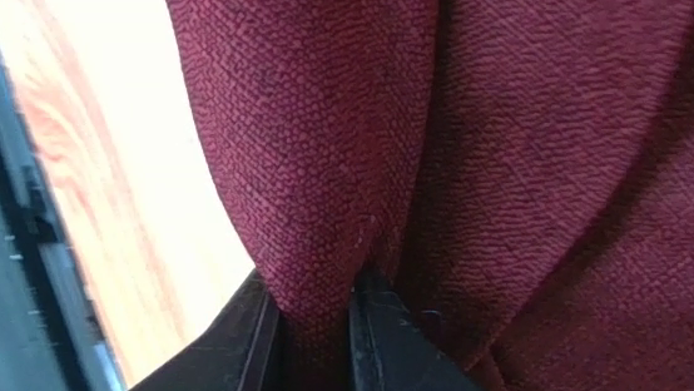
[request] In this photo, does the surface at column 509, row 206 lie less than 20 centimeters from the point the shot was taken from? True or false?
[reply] True
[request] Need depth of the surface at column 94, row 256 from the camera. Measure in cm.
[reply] Roughly 24.2 centimeters.
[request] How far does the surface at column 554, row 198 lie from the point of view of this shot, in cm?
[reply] Roughly 12.5 centimeters from the viewpoint.
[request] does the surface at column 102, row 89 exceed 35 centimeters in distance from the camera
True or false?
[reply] False
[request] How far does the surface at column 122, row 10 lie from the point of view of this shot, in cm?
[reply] 20.2 centimeters.
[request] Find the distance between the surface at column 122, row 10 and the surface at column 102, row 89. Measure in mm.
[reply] It's about 25 millimeters.
